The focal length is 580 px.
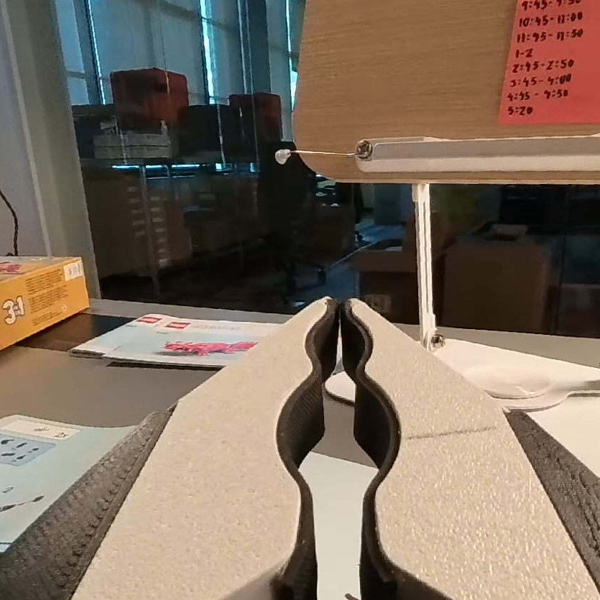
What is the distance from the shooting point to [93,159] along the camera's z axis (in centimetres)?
384.8

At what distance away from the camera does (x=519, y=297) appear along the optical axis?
270.4 cm

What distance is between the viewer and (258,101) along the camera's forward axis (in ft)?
16.744

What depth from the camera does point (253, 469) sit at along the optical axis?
0.084 m

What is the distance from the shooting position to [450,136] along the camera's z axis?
1.226 feet

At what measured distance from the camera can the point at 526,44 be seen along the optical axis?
352 millimetres

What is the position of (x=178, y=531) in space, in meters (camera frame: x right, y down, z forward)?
(-0.015, 0.030, 0.074)

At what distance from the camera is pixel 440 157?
0.356 meters

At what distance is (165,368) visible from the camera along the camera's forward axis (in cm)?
48.2

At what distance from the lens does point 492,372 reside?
16.10 inches
